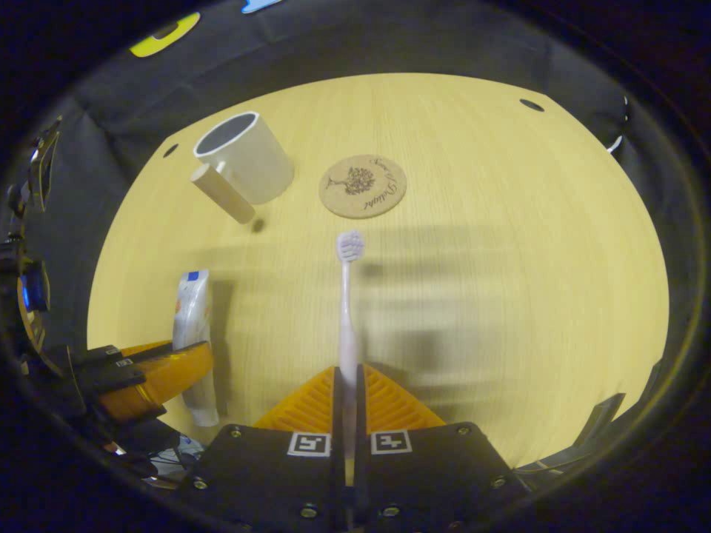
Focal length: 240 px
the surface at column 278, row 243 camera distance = 215 mm
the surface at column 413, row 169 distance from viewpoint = 227 mm
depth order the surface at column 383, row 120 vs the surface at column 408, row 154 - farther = The surface at column 383, row 120
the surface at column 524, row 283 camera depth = 164 mm
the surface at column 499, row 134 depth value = 234 mm
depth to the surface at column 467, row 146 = 232 mm
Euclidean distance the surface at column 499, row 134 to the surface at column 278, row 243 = 328 mm
